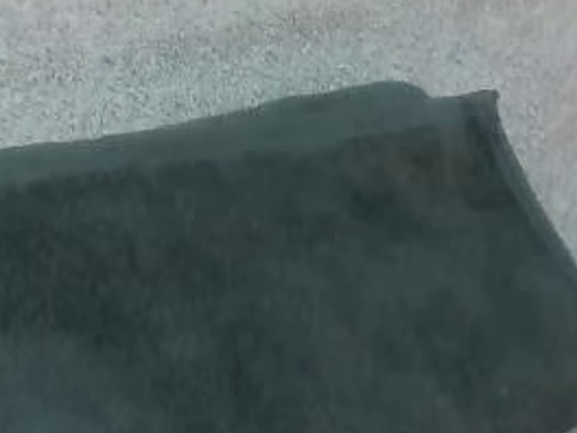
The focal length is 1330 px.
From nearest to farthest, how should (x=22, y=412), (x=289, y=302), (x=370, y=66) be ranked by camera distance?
(x=22, y=412) < (x=289, y=302) < (x=370, y=66)

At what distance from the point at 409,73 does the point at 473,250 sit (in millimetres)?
76

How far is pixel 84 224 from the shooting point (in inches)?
15.26

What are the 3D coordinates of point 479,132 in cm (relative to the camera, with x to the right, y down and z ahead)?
(6.8, -3.0, 47.3)

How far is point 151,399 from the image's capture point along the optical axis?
0.37 meters

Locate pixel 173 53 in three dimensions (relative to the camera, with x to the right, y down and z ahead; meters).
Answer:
(-0.037, -0.052, 0.443)

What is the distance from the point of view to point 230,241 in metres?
0.41

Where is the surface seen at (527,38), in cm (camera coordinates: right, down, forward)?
(9.2, -6.8, 51.6)

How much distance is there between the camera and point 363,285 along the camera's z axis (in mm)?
419

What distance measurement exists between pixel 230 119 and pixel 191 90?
0.02 meters

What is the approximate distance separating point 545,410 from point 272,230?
0.11 metres

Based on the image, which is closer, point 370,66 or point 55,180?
point 55,180

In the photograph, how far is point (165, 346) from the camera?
1.248 ft

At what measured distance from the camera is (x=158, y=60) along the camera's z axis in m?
0.44

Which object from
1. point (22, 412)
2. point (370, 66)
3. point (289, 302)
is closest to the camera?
point (22, 412)

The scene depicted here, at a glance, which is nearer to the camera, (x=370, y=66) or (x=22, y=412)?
(x=22, y=412)

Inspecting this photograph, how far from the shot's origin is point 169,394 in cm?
37.3

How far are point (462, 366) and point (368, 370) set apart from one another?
3.5cm

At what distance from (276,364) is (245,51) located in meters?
0.12

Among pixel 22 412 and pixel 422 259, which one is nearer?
pixel 22 412

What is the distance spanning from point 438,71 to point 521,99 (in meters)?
0.04

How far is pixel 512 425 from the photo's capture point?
0.42 meters

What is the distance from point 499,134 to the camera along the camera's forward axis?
0.48m
